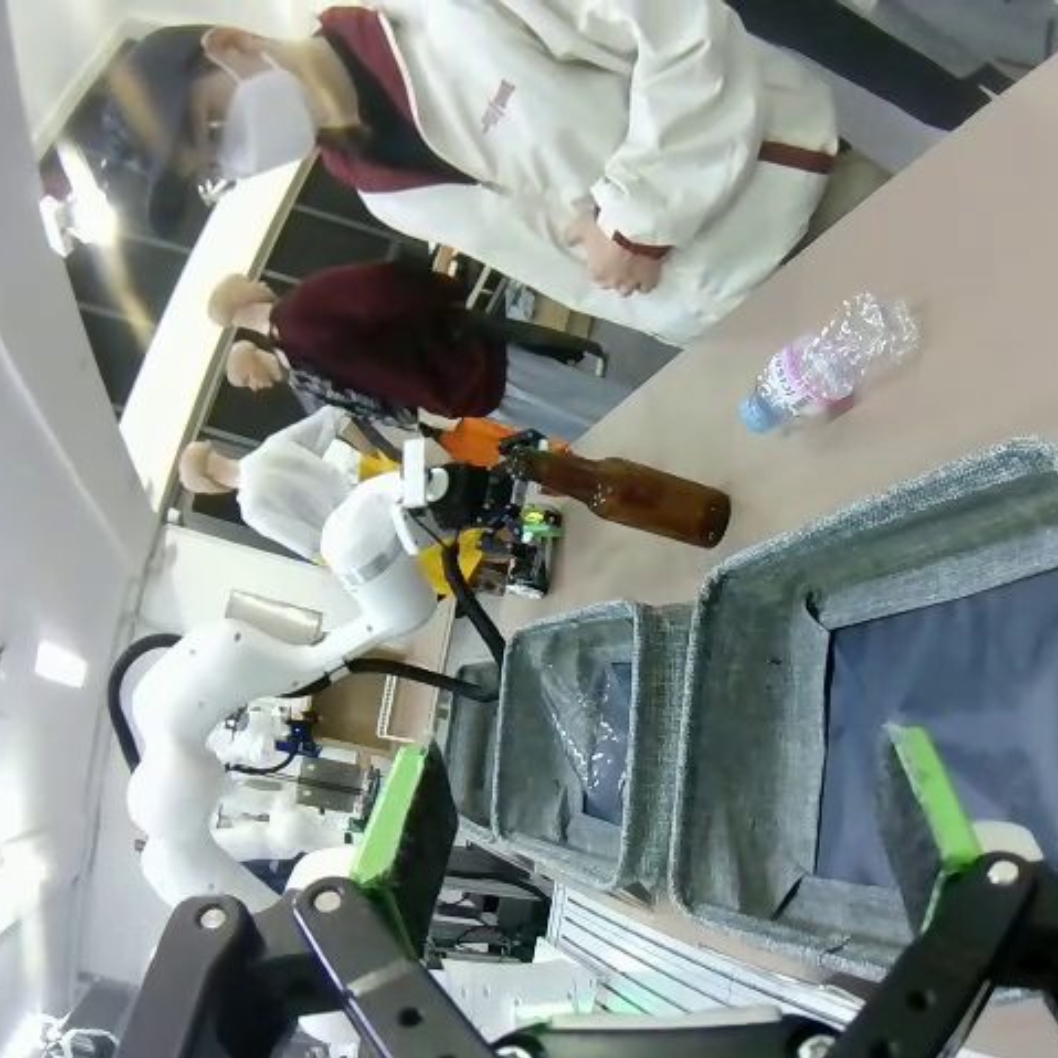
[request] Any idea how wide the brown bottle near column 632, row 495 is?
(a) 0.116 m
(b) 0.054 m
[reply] (b)
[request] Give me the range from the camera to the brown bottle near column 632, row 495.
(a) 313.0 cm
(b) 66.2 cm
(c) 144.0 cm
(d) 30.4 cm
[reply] (b)
